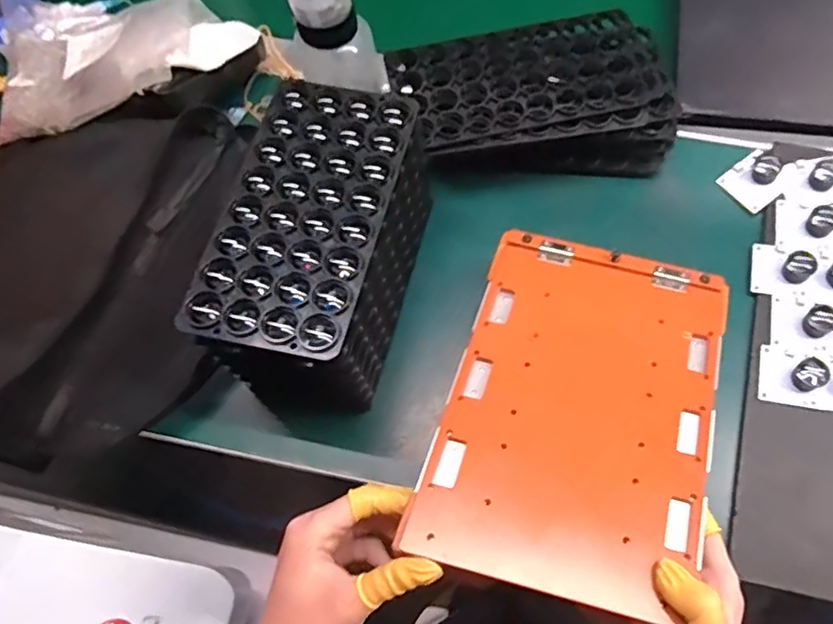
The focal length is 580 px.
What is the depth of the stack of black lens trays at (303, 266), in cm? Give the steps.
Edges: (365, 93), (267, 401)
Actual span ≈ 23.1 cm
Span in pixels = √((365 − 267)² + (401 − 93)²) = 323 px
Distance = focal length × actual span / span in pixels = 580 × 23.1 / 323 = 41.5 cm
